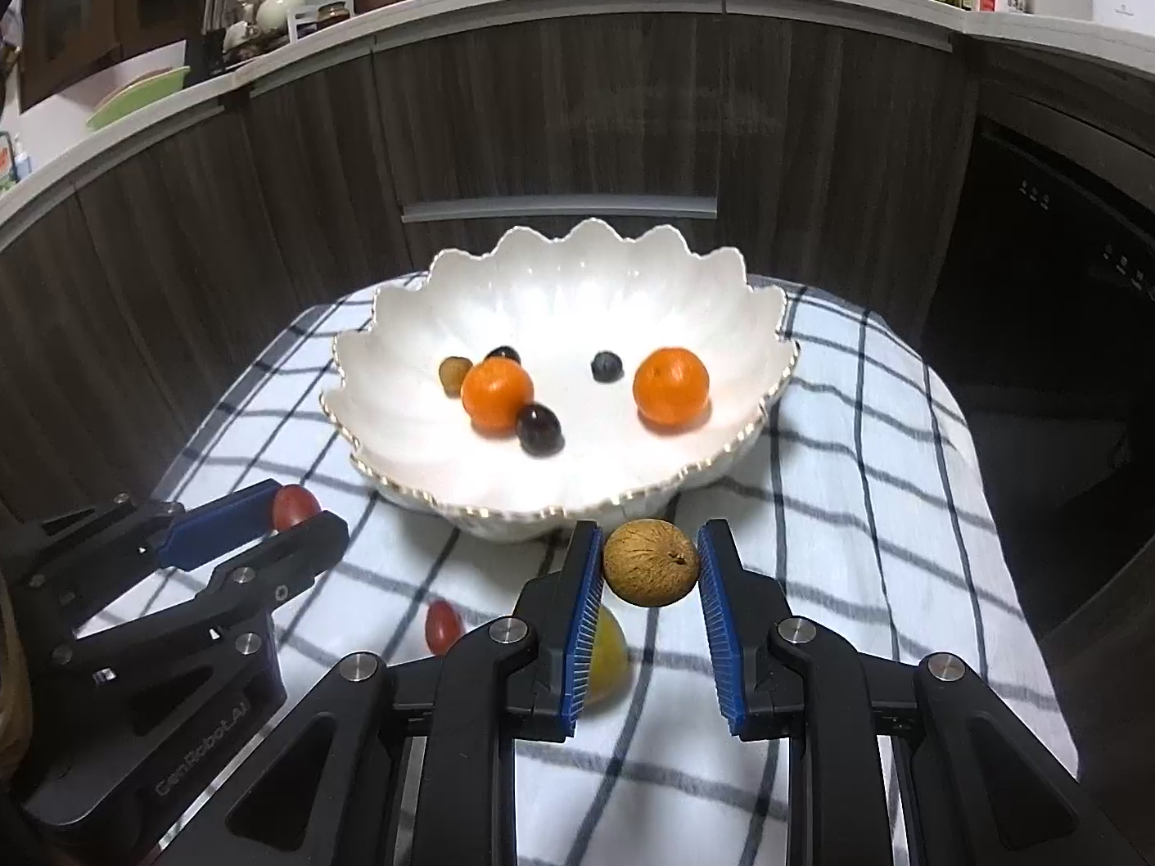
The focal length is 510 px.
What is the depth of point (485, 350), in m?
0.36
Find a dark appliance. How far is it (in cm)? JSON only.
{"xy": [1076, 331], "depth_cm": 39.4}
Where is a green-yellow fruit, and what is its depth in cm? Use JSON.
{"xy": [608, 671], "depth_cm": 17.0}
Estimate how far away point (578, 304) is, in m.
0.39
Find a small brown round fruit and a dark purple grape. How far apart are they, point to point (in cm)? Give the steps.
Small brown round fruit: at (649, 560), depth ≈ 11.0 cm
Dark purple grape: at (535, 423), depth ≈ 27.7 cm
Gap in the image plane ≈ 6.7 cm
Depth gap = 27.7 - 11.0 = 16.7 cm
Distance = sqrt(gap in the image plane^2 + depth gap^2) = sqrt(6.7^2 + 16.7^2) = 18.0 cm
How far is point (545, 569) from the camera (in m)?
0.24
